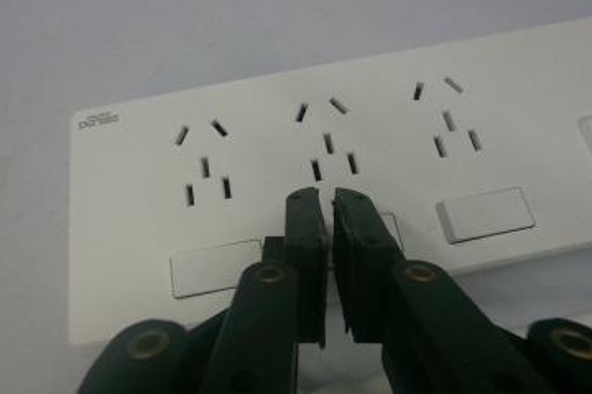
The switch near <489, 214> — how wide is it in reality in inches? 0.5
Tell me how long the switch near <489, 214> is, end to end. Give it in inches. 1.1
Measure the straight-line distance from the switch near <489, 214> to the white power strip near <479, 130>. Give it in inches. 1.2
